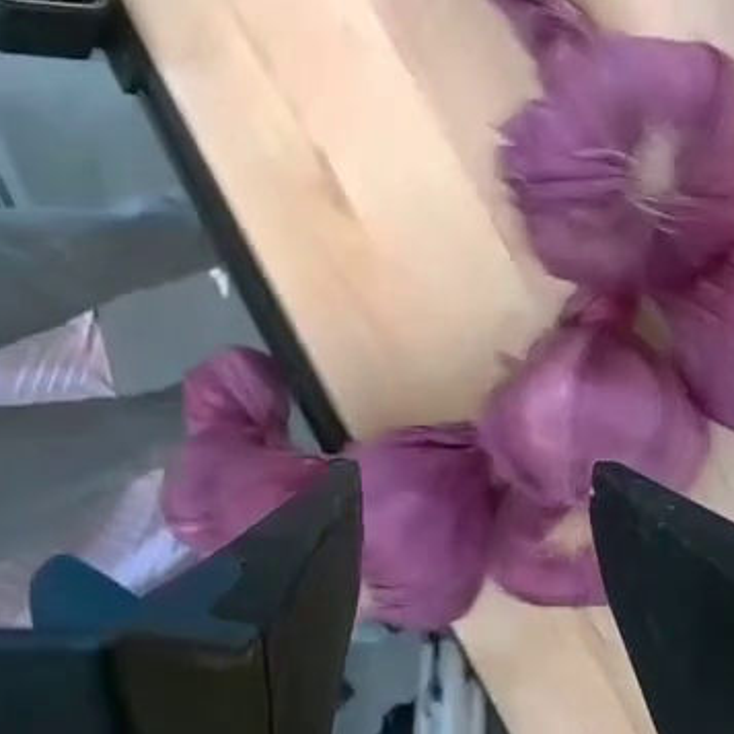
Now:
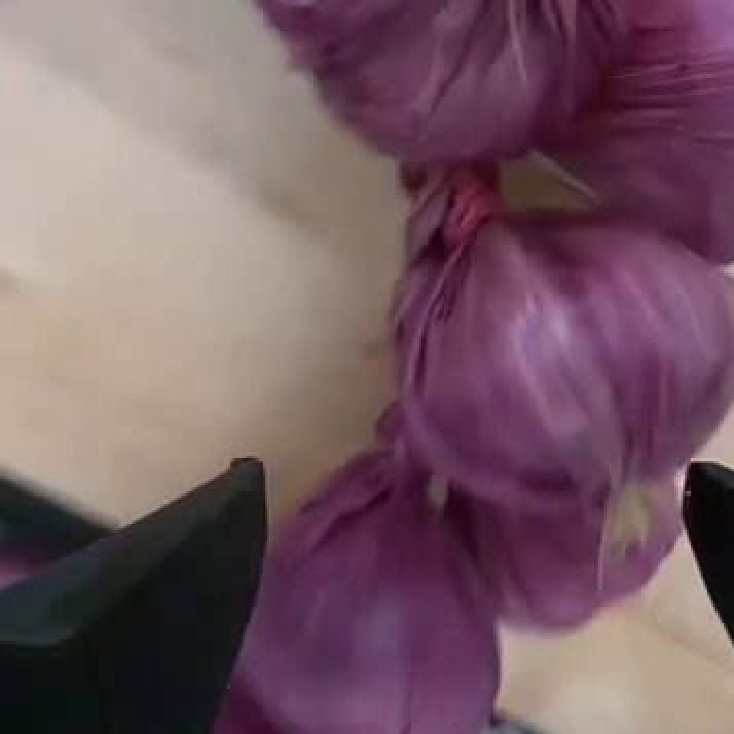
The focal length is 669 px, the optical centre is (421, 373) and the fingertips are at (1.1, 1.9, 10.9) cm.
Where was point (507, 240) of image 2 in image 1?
[585, 337]
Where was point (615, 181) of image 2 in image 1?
[679, 341]
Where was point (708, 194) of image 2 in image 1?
[713, 375]
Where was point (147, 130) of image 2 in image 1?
[464, 171]
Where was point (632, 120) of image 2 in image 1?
[699, 308]
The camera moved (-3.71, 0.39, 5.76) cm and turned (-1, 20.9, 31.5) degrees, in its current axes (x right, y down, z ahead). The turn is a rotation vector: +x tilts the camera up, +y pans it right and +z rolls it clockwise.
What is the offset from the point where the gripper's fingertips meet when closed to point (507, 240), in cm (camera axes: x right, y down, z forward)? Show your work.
Match in image 1: (585, 337)
Lens distortion: small
With the camera's turn undone = (585, 337) rotated by (1, -20.9, -31.5) degrees = (304, 313)
Disparity in x = 304 - 507 = -203 px
Pixels from centre = 304 - 421 = -117 px
Depth = (focal length * move right - pixels from centre * move ahead) / disparity = (669 * (-3.71) - (-117) * 5.76) / (-203) = (-2481.99 - (-673.92)) / (-203) = -1808.07 / (-203) = 8.9 cm
Right of the camera = (x - centre x) * depth / focal length = (507 - 421) * 8.9 / 669 = 1.1 cm
Down from the camera = (y - centre y) * depth / focal length = (240 - 373) * 8.9 / 669 = -1.8 cm
From the fingertips = (right, down, depth) - fingertips = (1.1, -1.8, 8.9) - (1.1, 1.9, 10.9) = (0.0, -3.7, -2.0) cm
Would closing now pinch that exact spot? no
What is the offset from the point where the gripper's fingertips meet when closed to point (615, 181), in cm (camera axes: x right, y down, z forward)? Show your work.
Match in image 1: (679, 341)
Lens distortion: small
With the camera's turn undone = (679, 341) rotated by (1, -20.9, -31.5) degrees = (381, 273)
Disparity in x = 381 - 615 = -234 px
Pixels from centre = 381 - 421 = -40 px
Depth = (focal length * move right - pixels from centre * move ahead) / disparity = (669 * (-3.71) - (-40) * 5.76) / (-234) = (-2481.99 - (-230.4)) / (-234) = -2251.59 / (-234) = 9.6 cm
Right of the camera = (x - centre x) * depth / focal length = (615 - 421) * 9.6 / 669 = 2.8 cm
Down from the camera = (y - centre y) * depth / focal length = (181 - 373) * 9.6 / 669 = -2.8 cm
From the fingertips = (right, down, depth) - fingertips = (2.8, -2.8, 9.6) - (1.1, 1.9, 10.9) = (1.7, -4.7, -1.3) cm
Would closing now pinch that exact spot? no
